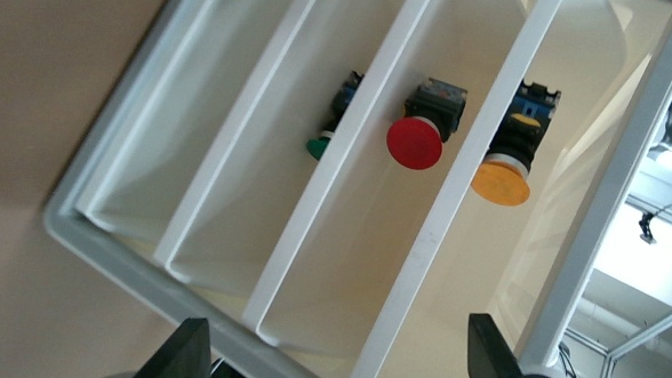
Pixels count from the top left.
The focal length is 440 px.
Relative to the TCP, is the button located at (x=502, y=179) off to the right? (Y/N)
Y.
Using the camera on the wrist, should the hand be nudged up or down to point right at the button located at (x=502, y=179)?
Up.
